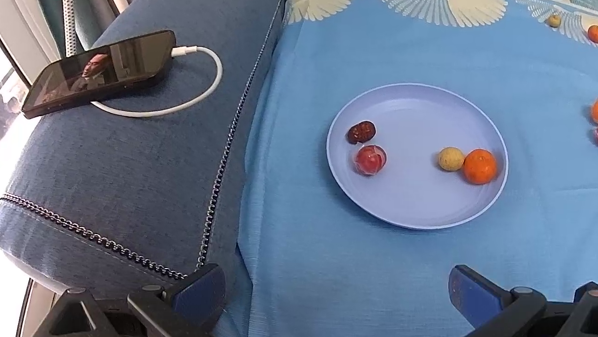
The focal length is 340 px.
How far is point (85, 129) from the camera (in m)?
0.219
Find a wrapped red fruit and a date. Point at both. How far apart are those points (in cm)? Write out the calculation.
Wrapped red fruit: pixel (370, 160), depth ≈ 35.2 cm
Date: pixel (361, 132), depth ≈ 38.1 cm
Difference in the image plane ≈ 3.4 cm
Depth difference = 38.1 − 35.2 = 2.9 cm
Straight-line distance = √(difference in the image plane² + depth difference²) = √(3.4² + 2.9²) = 4.5 cm
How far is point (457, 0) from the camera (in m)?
0.569
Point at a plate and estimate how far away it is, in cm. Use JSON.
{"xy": [395, 209], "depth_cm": 34.3}
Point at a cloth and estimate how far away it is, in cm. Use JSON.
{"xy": [556, 199], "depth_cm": 33.8}
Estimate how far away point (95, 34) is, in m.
0.630
